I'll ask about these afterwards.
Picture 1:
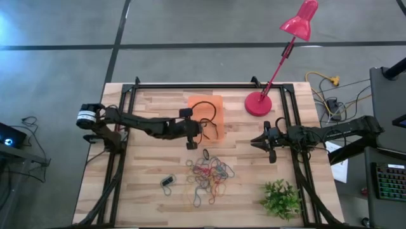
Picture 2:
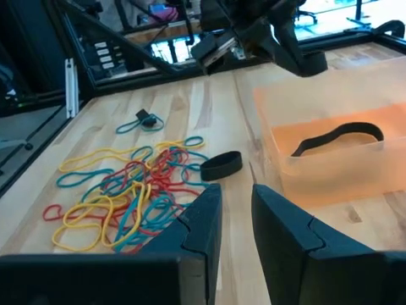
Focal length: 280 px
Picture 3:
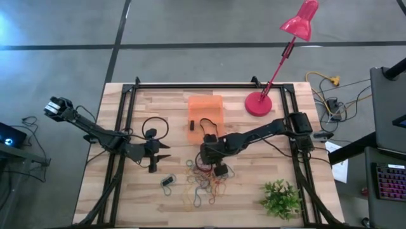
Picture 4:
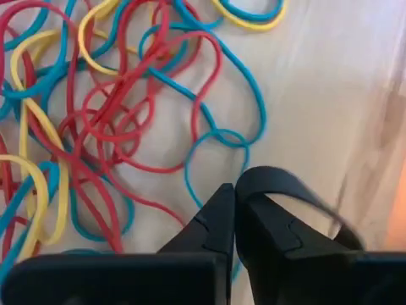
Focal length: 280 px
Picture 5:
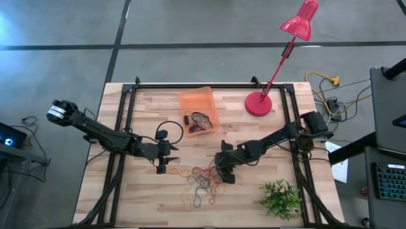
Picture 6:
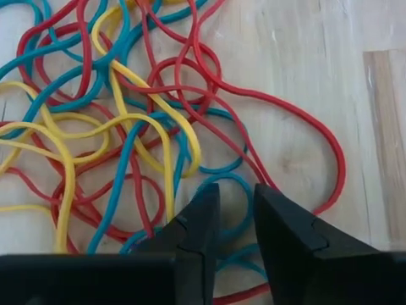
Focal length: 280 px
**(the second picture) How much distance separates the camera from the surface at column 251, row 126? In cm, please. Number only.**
42.4

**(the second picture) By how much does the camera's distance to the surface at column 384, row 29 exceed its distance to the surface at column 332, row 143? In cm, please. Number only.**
29.0

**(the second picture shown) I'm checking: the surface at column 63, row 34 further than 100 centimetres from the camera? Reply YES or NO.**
NO

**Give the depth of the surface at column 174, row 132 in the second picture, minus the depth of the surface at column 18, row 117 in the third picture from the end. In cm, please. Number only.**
34.7

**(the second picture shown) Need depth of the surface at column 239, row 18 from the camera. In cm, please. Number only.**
30.9

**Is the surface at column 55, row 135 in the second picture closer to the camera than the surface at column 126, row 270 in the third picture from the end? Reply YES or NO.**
NO

